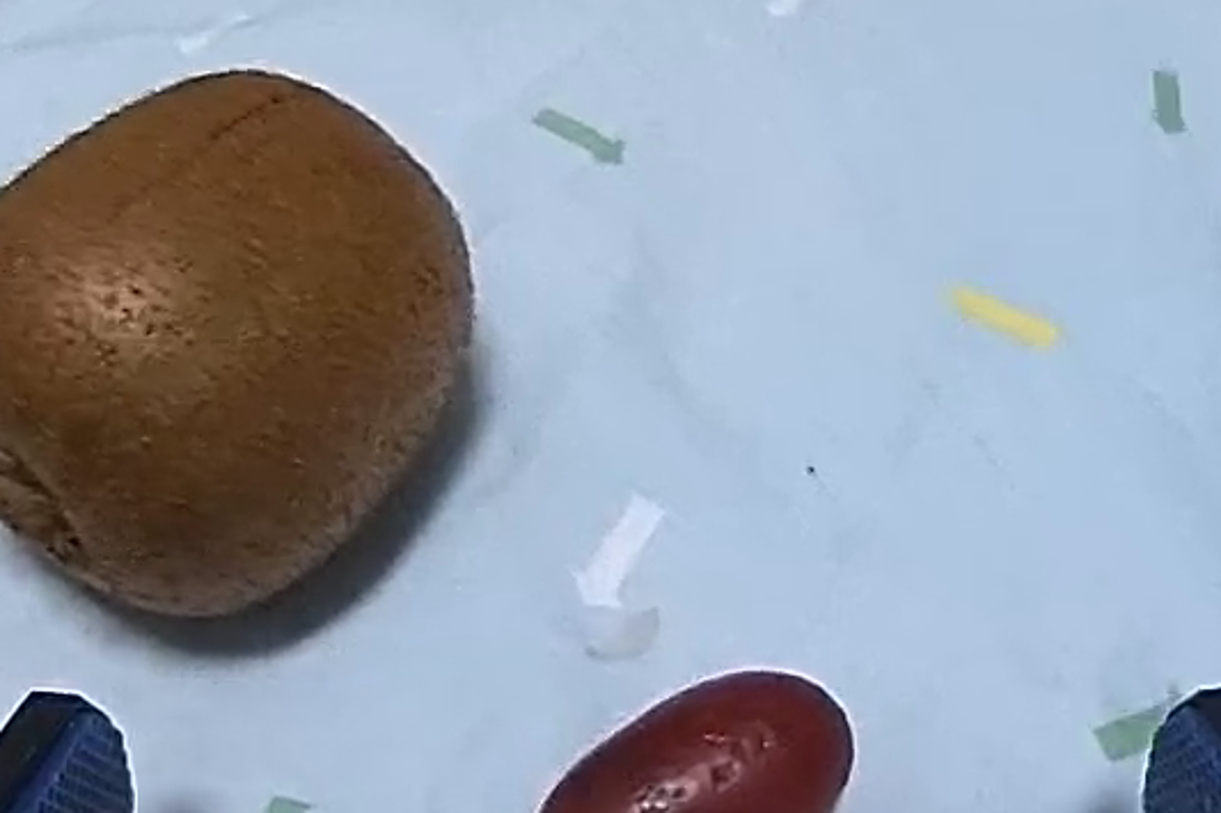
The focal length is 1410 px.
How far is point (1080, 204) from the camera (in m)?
0.197
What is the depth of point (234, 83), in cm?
14.8
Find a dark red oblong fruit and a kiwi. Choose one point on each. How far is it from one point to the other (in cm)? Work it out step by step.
Dark red oblong fruit: pixel (722, 775), depth ~ 12.6 cm
Kiwi: pixel (200, 330), depth ~ 12.6 cm
Difference in the image plane ~ 6.3 cm
Depth difference = 12.6 - 12.6 = 0.0 cm
Total distance = sqrt(difference in the image plane**2 + depth difference**2) = sqrt(6.3**2 + 0.0**2) = 6.3 cm
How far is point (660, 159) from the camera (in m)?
0.203
